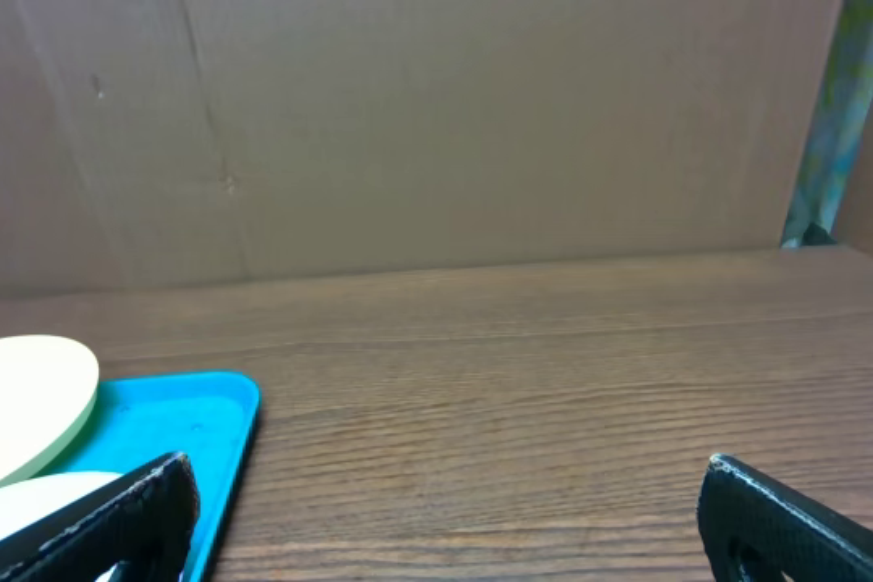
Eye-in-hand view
Q1. What's the lateral misalignment of the tray at (175, 422) relative to the jaws? I need it in cm.
A1. left: 20.5 cm

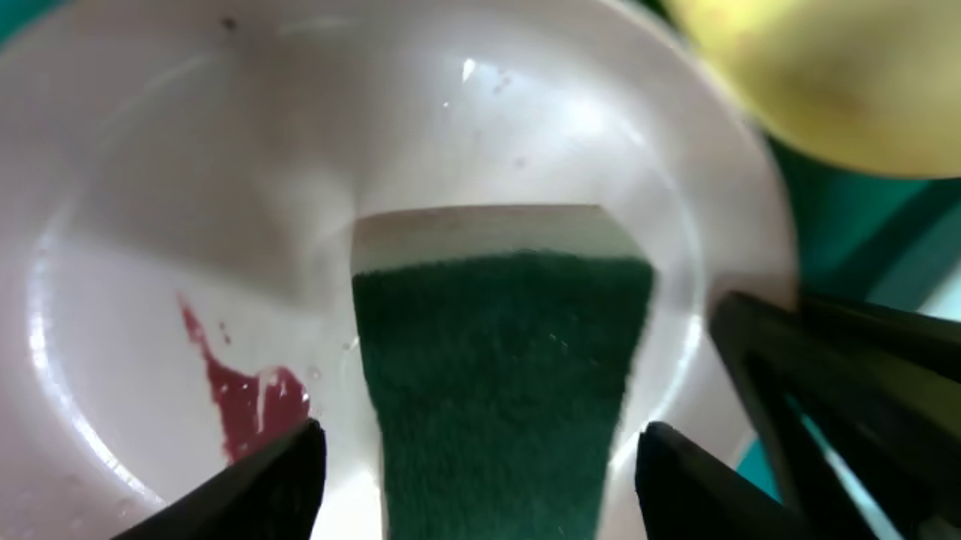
Q2. What's the lateral misalignment of the sponge at (503, 360) relative to the jaws? I need it in cm.
A2. right: 0.5 cm

